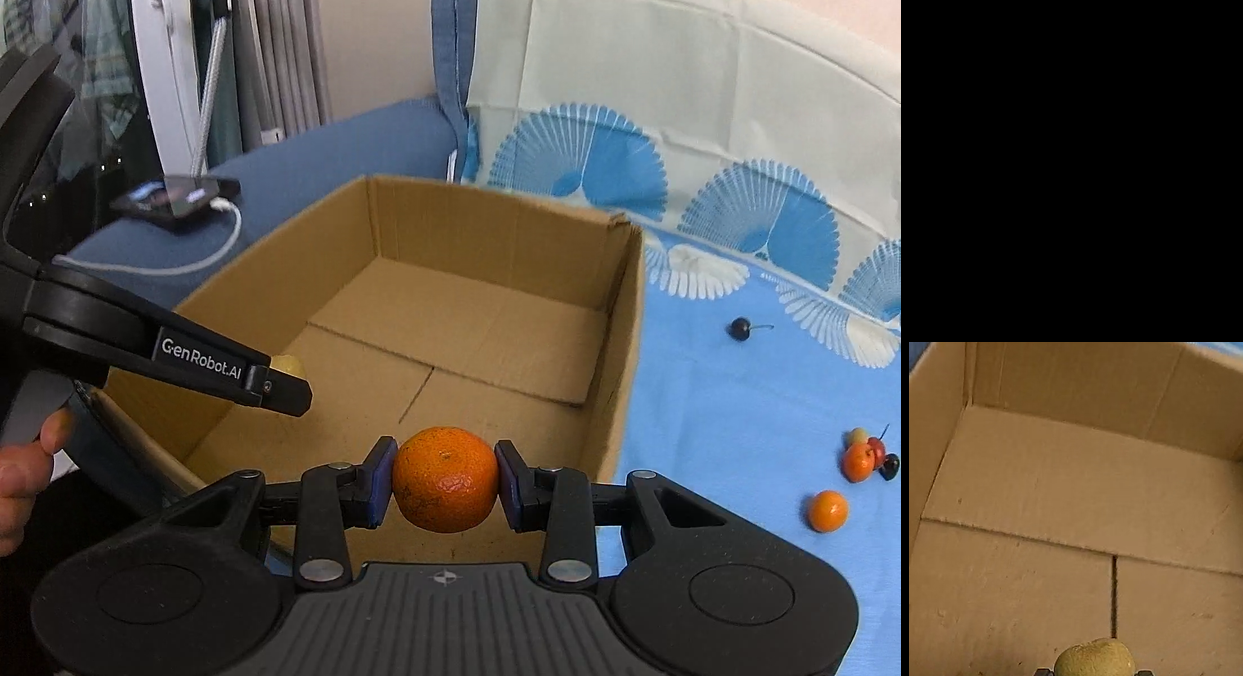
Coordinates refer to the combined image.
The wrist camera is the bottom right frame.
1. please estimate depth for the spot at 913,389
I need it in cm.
22.8 cm
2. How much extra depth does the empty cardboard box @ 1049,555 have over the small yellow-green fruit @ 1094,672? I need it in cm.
16.2 cm
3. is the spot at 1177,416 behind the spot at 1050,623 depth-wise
Yep
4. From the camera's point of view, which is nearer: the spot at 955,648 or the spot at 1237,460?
The spot at 955,648
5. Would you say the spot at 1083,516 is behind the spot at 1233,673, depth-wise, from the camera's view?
Yep
